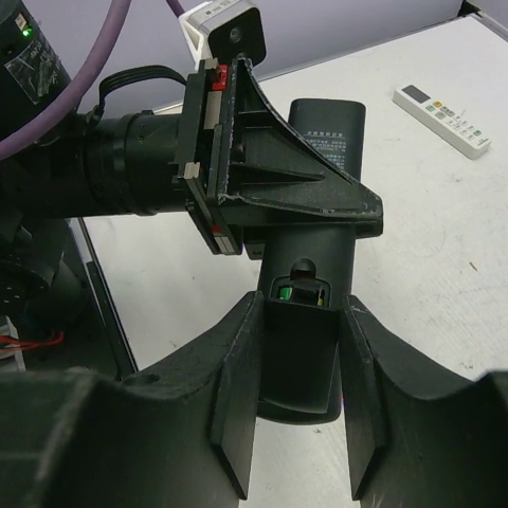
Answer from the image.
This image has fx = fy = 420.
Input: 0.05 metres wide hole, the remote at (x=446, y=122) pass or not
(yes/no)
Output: yes
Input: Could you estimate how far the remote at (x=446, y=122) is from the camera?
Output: 54.5 centimetres
